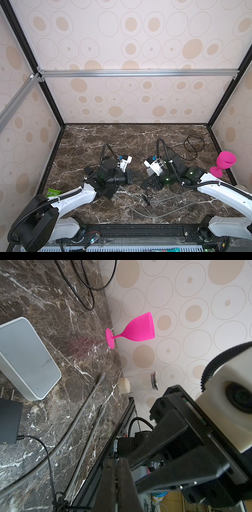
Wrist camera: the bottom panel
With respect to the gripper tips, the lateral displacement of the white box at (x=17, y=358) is 5.1 inches to the left.
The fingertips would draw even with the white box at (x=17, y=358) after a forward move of 5.0 inches.
